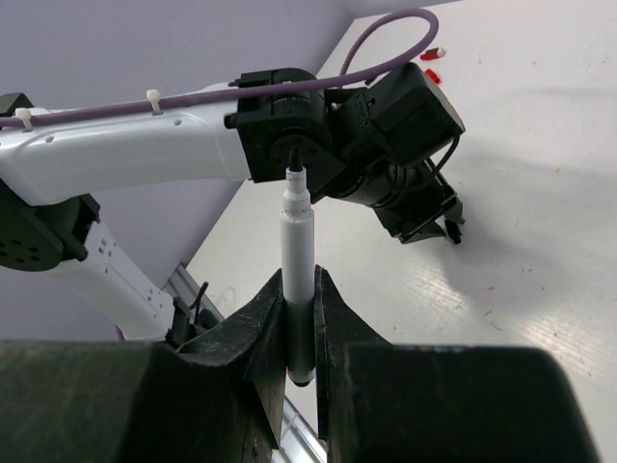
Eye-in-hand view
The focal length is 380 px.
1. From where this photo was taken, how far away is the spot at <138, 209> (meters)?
0.770
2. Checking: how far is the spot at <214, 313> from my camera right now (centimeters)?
69.3
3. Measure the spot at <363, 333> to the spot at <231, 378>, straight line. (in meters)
0.044
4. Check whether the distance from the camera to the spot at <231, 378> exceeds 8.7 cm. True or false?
false
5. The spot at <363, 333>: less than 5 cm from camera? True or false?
false
